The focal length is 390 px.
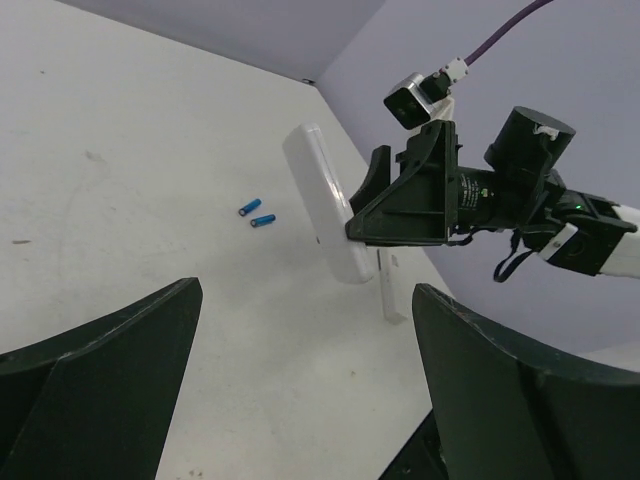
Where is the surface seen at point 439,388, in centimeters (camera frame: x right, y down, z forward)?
(3.5, 4.2, 11.4)

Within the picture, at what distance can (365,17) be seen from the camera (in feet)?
2.890

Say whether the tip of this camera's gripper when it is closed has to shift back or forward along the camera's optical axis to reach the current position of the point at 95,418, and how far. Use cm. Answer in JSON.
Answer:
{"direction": "back", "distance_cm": 6.7}

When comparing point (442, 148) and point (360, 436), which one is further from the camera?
point (360, 436)

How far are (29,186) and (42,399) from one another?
0.354 m

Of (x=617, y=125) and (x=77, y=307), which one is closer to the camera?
(x=77, y=307)

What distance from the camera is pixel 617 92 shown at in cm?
65.4

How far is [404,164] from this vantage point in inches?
14.43

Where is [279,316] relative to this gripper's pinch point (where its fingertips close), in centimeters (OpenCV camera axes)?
(-4.0, 6.8, 31.5)

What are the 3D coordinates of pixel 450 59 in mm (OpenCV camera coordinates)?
(273, -381, 804)

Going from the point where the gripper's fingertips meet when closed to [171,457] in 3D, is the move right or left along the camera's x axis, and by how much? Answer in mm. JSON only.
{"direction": "left", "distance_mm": 109}

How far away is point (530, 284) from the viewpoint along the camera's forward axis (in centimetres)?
77.0

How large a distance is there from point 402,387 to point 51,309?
1.420 feet

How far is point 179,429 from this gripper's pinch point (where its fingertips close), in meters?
0.242

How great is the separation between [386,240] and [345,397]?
9.68 inches

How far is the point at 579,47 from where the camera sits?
26.63 inches

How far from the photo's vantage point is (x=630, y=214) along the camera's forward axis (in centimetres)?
36.6

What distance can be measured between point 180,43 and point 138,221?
39.2cm

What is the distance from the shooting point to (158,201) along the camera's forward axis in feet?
1.423

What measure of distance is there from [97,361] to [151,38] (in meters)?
0.646

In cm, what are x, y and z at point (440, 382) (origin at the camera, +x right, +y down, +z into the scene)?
(3.6, 4.0, 11.4)

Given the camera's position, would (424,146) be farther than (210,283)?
No

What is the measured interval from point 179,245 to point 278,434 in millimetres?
217

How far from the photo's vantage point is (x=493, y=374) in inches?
3.10

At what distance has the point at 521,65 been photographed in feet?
2.393

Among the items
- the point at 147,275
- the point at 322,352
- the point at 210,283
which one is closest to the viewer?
the point at 147,275

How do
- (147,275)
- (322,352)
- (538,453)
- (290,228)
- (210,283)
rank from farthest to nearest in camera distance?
1. (290,228)
2. (322,352)
3. (210,283)
4. (147,275)
5. (538,453)
